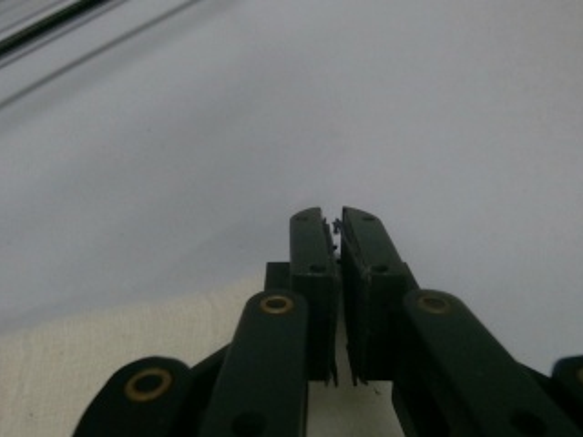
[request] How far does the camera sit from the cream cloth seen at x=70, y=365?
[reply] 9.6 centimetres, roughly.
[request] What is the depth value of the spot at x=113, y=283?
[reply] Approximately 12.7 centimetres.
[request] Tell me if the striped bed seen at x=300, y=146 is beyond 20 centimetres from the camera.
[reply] I can't tell, because I don't see any striped bed.
